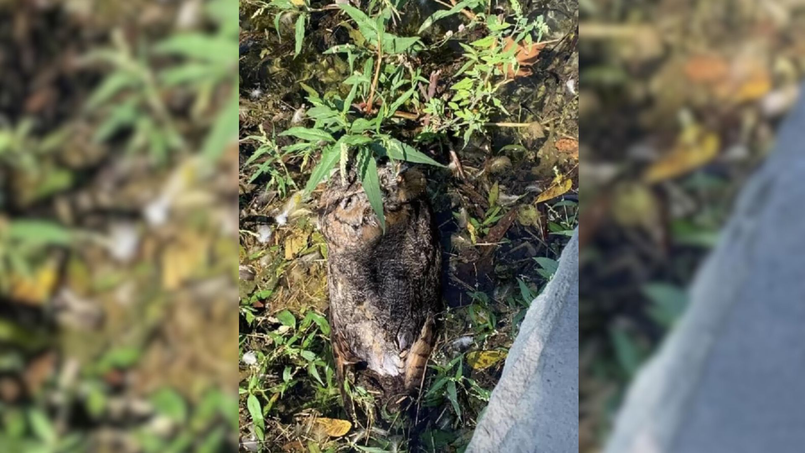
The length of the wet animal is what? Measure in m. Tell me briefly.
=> 0.322 m, roughly.
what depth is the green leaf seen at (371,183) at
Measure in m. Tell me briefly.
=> Close to 0.756 m.
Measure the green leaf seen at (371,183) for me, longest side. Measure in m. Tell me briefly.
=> Somewhere around 0.105 m.
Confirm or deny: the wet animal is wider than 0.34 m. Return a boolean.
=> false
